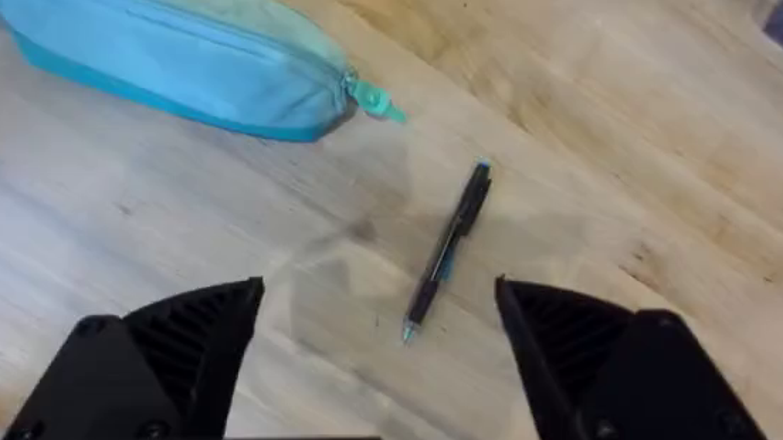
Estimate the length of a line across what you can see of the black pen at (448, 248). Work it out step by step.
Real span ≈ 14.5 cm
Edges: (404, 341), (488, 165)
Span in the image = sqrt((488 - 404)^2 + (341 - 165)^2) = 195 px
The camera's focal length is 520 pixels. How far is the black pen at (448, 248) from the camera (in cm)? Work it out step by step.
Depth = focal length * real span / span in the image = 520 * 14.5 / 195 = 38.7 cm
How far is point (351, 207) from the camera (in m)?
0.387
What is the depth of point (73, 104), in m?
0.374
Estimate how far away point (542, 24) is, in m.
0.384
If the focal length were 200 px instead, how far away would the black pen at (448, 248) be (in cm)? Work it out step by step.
Depth = focal length * real span / span in the image = 200 * 14.5 / 195 = 14.9 cm
